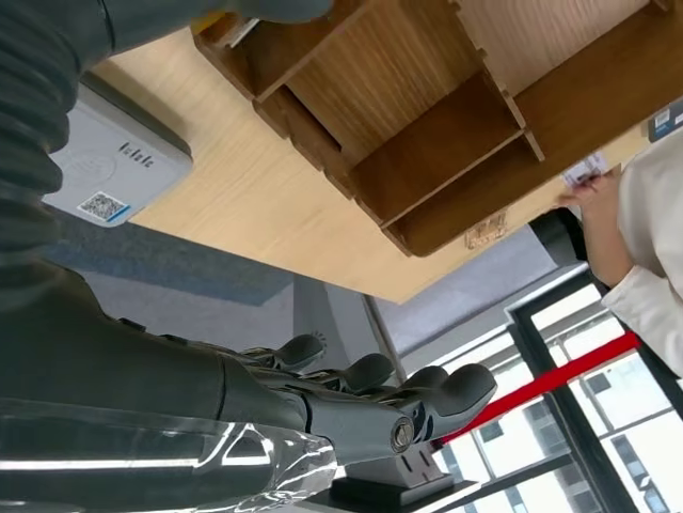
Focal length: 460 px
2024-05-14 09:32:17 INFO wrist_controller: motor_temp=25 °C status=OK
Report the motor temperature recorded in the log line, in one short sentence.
The recorded motor temperature is 25 °C.

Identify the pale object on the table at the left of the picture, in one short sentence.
It is a whitish-grey box-shaped device with a QR code label on it.

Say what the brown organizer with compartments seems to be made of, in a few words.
Brown wood

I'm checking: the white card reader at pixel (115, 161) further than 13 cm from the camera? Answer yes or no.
yes

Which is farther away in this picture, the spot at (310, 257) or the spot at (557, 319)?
the spot at (557, 319)

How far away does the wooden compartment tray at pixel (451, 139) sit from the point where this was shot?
~27 cm

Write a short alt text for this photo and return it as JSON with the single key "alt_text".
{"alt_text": "Tilted view of a dark robotic hand near a table holding a brown compartment organizer and a pale device, with a person at the right and windows behind."}

